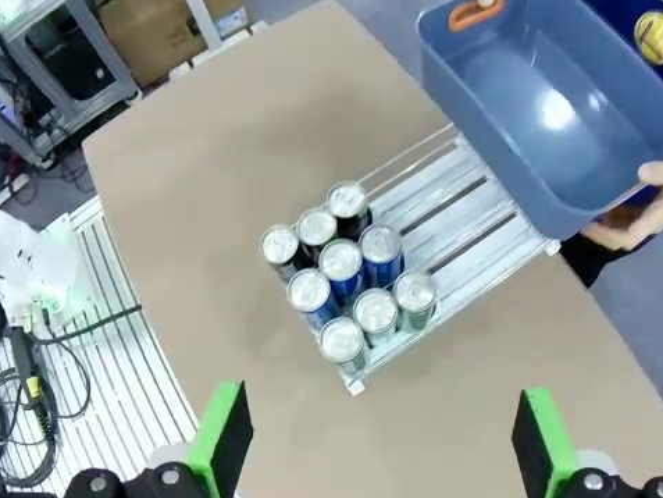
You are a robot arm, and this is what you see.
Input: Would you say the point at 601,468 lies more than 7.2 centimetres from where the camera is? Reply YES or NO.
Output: YES
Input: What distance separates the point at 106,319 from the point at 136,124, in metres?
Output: 0.377 metres
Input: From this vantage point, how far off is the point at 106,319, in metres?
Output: 0.883 metres
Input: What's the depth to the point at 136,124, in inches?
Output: 35.9 inches
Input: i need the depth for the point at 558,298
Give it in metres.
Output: 0.687 metres
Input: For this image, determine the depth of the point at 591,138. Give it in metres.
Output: 0.506 metres
